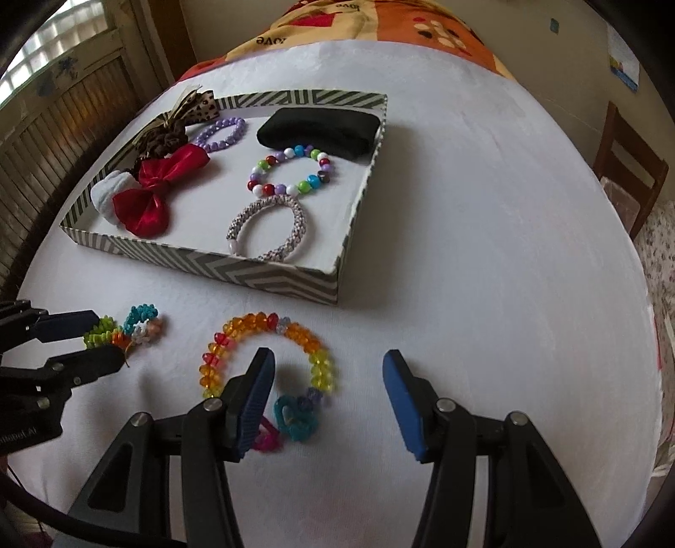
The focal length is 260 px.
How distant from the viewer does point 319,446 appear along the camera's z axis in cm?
10.9

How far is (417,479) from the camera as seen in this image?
9.7 centimetres

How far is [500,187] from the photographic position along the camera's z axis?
184 mm

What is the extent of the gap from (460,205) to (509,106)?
25.9 centimetres

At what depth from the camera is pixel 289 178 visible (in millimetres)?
196

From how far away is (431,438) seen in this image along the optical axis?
6.6 cm

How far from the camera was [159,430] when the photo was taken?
65mm

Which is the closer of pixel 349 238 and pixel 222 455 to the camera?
pixel 222 455

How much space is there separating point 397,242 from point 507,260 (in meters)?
0.084

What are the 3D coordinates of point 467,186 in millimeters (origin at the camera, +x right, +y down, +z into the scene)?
(120, -86, 184)

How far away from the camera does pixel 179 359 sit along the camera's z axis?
133 millimetres

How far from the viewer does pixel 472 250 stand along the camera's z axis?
0.155m

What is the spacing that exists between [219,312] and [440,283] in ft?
0.440

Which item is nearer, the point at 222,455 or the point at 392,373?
the point at 222,455

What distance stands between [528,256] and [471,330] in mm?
87

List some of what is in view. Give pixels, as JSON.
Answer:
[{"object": "orange faceted-bead bracelet", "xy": [259, 322]}]

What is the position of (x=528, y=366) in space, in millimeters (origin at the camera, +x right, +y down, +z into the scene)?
(123, 48, 116)

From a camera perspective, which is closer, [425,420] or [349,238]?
[425,420]
